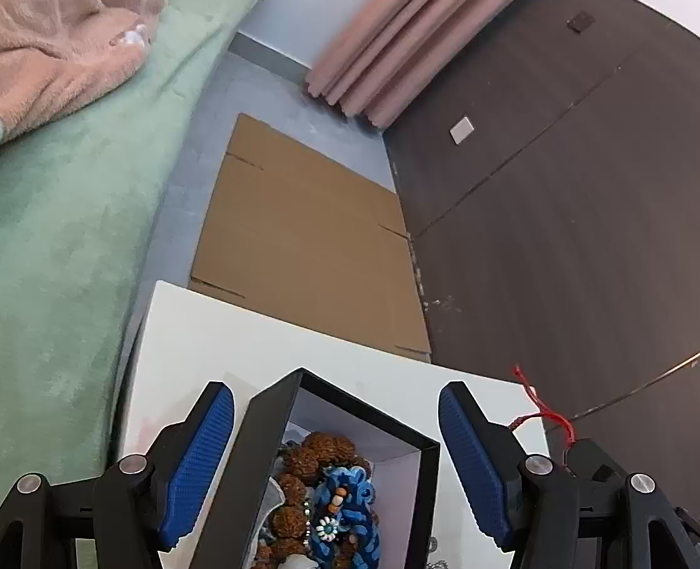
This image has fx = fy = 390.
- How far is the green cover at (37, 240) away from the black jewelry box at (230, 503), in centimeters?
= 18.6
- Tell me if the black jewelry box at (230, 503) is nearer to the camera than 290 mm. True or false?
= True
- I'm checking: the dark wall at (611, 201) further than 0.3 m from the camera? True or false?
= True
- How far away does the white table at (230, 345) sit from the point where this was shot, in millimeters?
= 227
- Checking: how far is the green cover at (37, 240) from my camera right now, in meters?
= 0.174
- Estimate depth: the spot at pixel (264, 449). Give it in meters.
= 0.157
